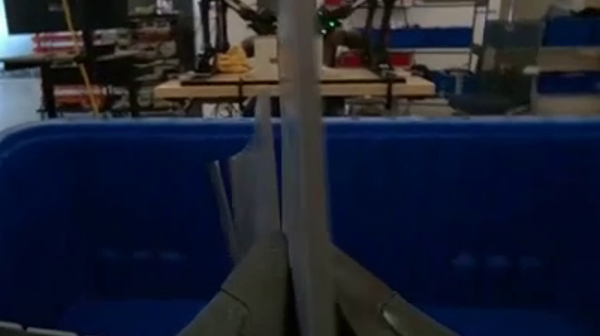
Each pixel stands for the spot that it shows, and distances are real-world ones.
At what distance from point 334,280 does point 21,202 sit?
0.393m

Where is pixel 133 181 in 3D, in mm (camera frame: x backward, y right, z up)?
(-430, -152, -12)

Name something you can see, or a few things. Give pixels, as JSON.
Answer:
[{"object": "upright divider sheet", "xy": [302, 121]}]

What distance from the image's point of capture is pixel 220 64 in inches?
98.49

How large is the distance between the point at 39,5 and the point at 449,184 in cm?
230.6

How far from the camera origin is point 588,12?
513.1cm

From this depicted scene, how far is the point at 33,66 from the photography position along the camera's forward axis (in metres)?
2.234

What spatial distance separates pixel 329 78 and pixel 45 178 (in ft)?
6.127

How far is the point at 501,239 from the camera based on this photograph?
46.0 centimetres

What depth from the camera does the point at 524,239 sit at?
0.461 metres

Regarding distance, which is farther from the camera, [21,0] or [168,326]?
[21,0]

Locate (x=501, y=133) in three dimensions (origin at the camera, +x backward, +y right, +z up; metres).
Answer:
(-0.428, 0.168, 0.029)

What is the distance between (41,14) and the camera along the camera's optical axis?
2161 mm

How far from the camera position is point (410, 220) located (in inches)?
17.75

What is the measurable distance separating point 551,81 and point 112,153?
16.647 ft

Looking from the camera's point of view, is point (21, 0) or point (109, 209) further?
point (21, 0)

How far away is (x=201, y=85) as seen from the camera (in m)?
2.081

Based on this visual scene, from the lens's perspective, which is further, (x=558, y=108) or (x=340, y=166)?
(x=558, y=108)
